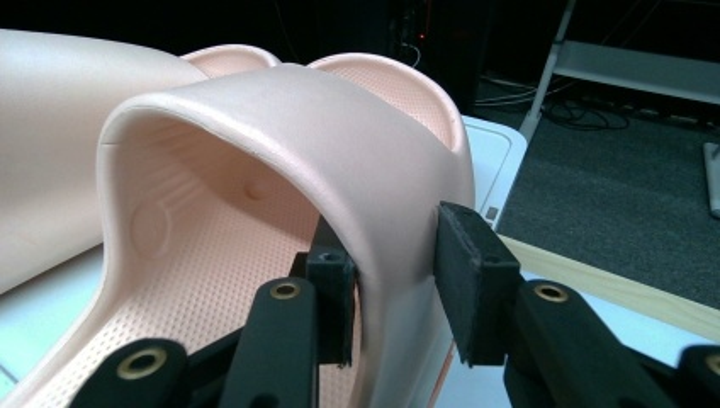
Q: Looking at this photo, is the spot at pixel (359, 140) or the spot at pixel (140, 181) farther from where the picture was taken?
A: the spot at pixel (140, 181)
Q: Let me know the depth of the spot at pixel (121, 184).
A: 0.12 m
Q: Depth to the spot at pixel (579, 157), please.
A: 1.63 m
Q: Okay, the spot at pixel (707, 272) versus the spot at pixel (710, 167): which one's closer to the camera?
A: the spot at pixel (707, 272)
Q: How far does the camera sit from the spot at pixel (530, 116)?
A: 1.77 m
Q: Distance between the spot at pixel (707, 272) and the spot at pixel (121, 184) please
A: 1.64 m
